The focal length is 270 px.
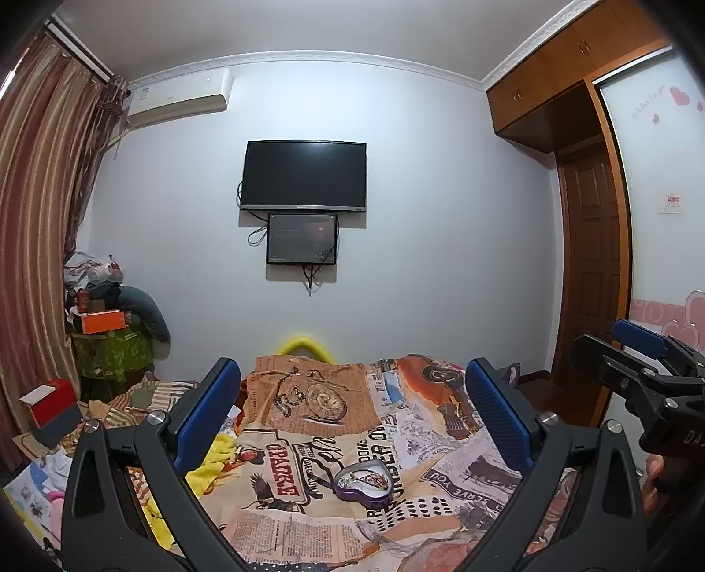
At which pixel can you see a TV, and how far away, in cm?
(304, 176), 146.4 cm

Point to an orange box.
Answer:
(102, 320)

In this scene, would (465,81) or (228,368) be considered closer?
(228,368)

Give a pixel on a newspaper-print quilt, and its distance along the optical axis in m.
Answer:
(308, 444), 0.516 m

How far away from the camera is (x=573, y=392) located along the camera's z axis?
1496 millimetres

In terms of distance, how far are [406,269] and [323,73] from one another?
1.518 meters

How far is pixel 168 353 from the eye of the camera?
4.786 ft

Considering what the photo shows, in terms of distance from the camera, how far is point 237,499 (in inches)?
12.39

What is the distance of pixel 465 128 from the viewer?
1.677 m

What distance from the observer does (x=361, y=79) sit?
1540 mm

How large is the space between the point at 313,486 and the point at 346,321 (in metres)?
1.260

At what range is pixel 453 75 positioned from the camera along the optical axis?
1595 mm

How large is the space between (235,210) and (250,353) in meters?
0.874

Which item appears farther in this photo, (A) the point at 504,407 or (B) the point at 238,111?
(B) the point at 238,111

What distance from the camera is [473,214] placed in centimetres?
171.6

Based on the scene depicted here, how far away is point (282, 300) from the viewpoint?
156.4 cm

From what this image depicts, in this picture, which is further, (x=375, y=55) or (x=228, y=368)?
(x=375, y=55)

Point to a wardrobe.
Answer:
(654,249)

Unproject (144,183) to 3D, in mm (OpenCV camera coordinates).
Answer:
(-1445, -691, 1362)

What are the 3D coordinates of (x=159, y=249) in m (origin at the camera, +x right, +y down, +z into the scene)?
(-1.250, -0.219, 1.416)

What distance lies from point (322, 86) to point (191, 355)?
6.602ft

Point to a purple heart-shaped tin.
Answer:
[365, 482]
